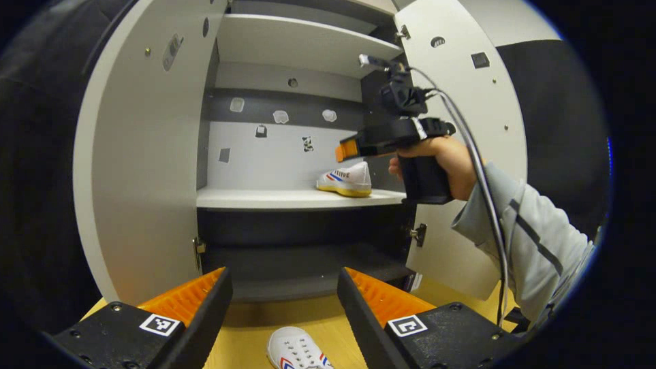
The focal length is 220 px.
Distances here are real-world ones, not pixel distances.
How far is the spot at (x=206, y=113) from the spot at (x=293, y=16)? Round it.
44 cm or so.
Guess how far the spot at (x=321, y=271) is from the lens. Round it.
43 cm or so.
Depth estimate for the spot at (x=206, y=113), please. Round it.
42 cm, roughly.
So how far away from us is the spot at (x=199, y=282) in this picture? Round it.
Around 11 cm.
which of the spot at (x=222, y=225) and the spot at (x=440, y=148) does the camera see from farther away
The spot at (x=222, y=225) is further.
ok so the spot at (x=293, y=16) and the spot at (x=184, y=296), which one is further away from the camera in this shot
I think the spot at (x=293, y=16).
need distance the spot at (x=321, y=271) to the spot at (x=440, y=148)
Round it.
It's about 35 cm.
